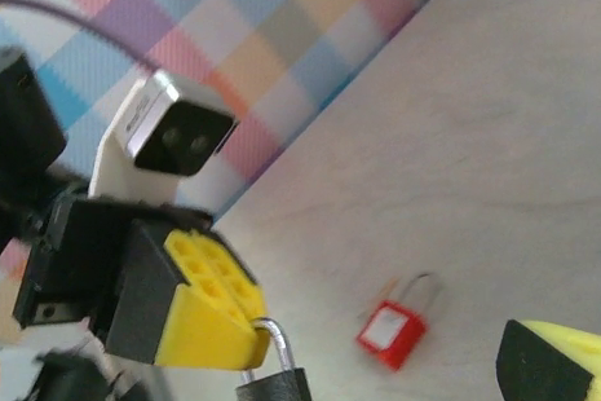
Facing the lens head-on, would the red padlock be off to your right or left?
left

Splitting the photo down the middle, which half would be safe to throw away if the red padlock is needed, left or right?
left

